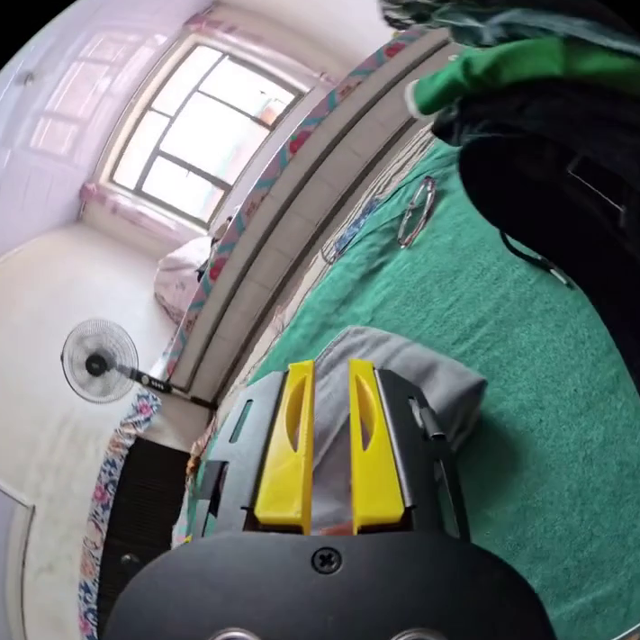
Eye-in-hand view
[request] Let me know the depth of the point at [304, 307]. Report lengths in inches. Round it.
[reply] Estimated at 28 inches.
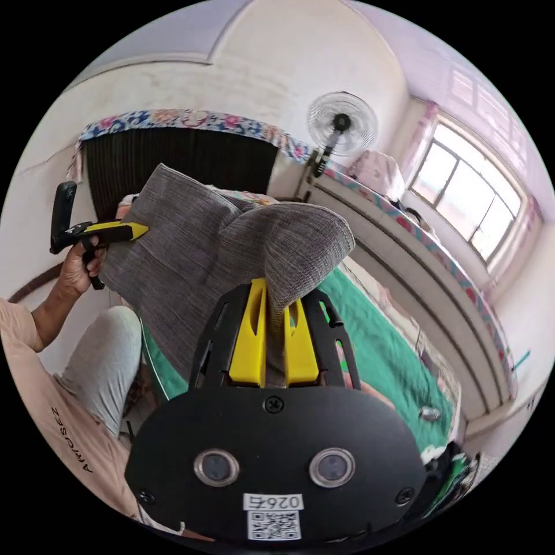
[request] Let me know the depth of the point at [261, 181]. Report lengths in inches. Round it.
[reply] Estimated at 51 inches.
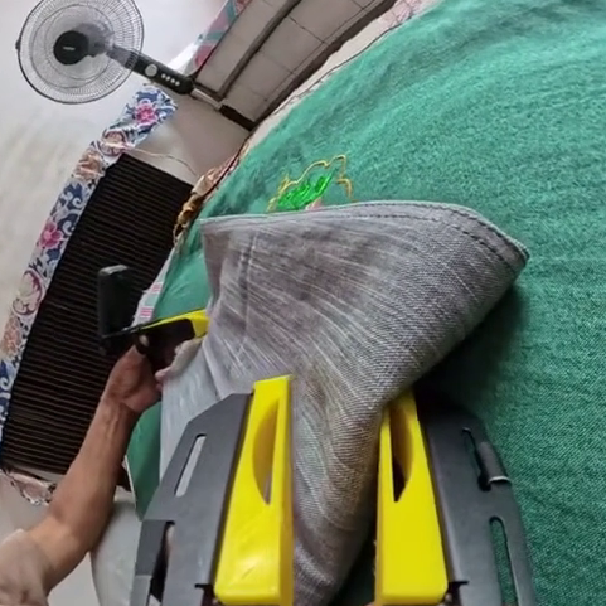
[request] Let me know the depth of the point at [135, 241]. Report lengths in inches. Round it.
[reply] Estimated at 60 inches.
